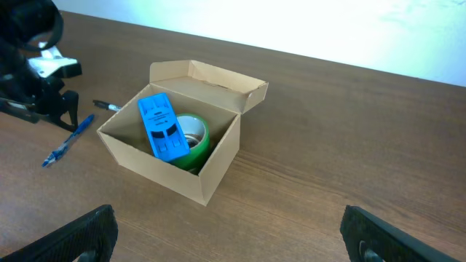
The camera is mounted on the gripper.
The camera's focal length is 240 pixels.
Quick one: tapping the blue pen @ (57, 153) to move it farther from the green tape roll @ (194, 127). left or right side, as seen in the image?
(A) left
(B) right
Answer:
(B)
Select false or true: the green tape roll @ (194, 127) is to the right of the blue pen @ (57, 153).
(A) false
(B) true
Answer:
(B)
